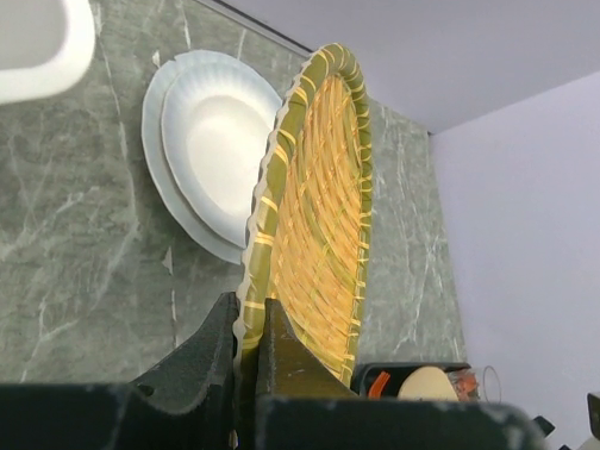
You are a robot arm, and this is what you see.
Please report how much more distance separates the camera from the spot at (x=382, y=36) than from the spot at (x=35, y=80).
Depth difference is 479 mm.

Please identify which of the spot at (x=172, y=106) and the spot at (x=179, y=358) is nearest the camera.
The spot at (x=179, y=358) is closest.

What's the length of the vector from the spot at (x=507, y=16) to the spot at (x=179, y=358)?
About 687 mm apart.

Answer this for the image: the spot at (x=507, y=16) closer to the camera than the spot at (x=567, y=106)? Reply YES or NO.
YES

